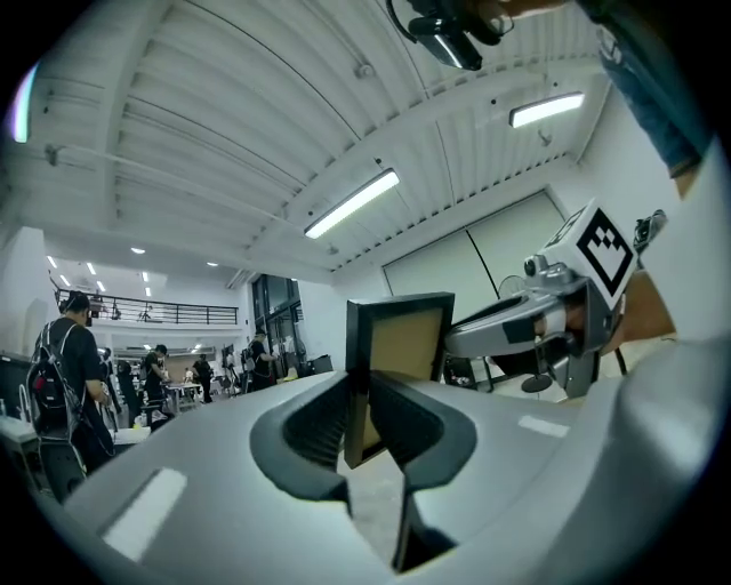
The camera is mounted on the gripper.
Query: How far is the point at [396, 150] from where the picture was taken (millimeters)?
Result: 1557 mm
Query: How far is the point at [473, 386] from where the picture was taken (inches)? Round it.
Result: 79 in
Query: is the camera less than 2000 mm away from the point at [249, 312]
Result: no
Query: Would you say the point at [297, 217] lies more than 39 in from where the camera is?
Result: yes
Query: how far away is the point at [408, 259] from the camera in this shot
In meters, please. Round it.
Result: 3.43 m
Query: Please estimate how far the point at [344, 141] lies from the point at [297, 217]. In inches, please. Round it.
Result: 43 in
